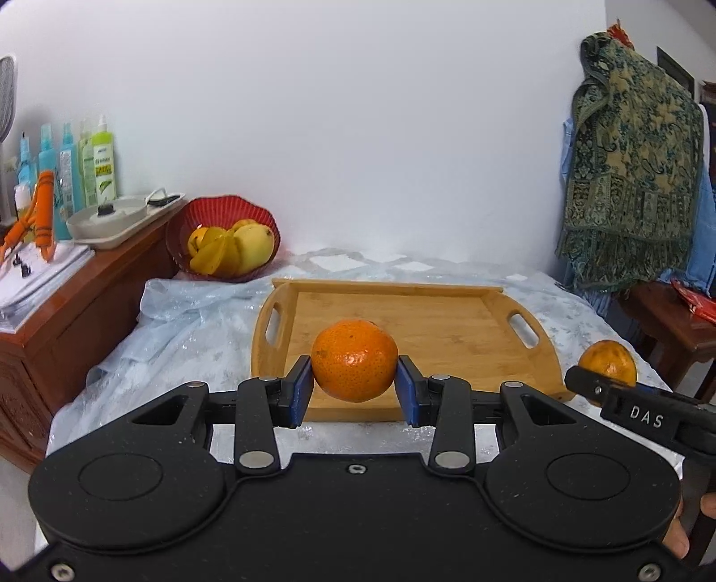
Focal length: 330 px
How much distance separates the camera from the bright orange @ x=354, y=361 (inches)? 5.1 inches.
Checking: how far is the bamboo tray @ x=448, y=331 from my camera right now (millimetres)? 446 millimetres.
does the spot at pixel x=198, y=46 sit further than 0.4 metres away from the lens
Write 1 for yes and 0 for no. 1
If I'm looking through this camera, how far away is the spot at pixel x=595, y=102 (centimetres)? 56.3 centimetres.
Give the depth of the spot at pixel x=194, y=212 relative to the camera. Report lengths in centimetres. 61.3 centimetres.
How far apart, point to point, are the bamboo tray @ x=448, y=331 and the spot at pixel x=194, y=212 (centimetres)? 52.8 centimetres.
